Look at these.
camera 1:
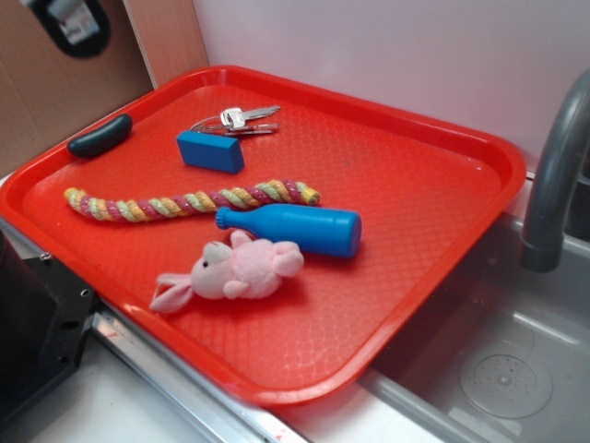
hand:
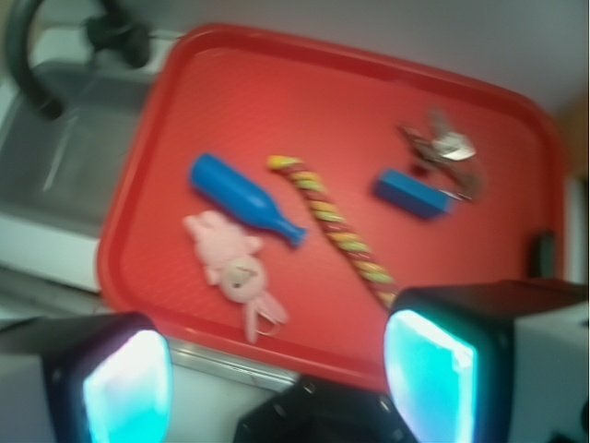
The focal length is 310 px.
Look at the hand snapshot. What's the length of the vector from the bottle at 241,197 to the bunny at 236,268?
about 0.057 m
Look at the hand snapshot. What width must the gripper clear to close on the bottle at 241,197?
about 0.033 m
